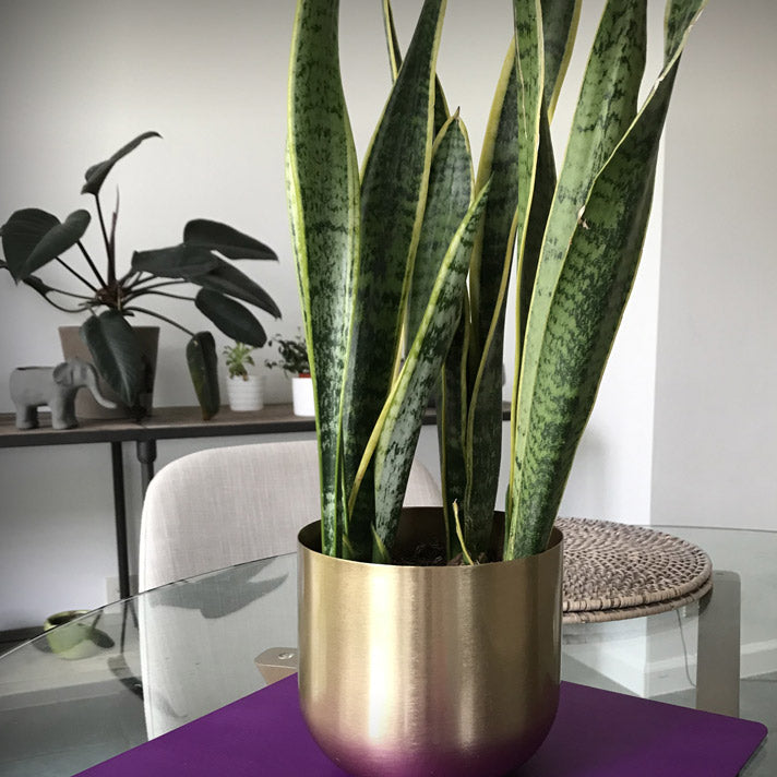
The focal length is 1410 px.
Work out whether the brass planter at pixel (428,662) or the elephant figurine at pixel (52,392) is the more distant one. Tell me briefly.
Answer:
Looks like the elephant figurine.
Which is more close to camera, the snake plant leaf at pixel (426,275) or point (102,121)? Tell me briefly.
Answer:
Looks like the snake plant leaf at pixel (426,275).
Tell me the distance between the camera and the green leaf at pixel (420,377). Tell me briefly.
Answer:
Somewhere near 0.84 metres.
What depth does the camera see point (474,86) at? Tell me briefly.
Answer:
3.11 metres from the camera.
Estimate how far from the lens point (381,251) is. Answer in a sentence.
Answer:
It's roughly 0.89 metres from the lens.
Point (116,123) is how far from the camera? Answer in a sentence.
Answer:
Point (116,123) sits about 2.81 metres away.
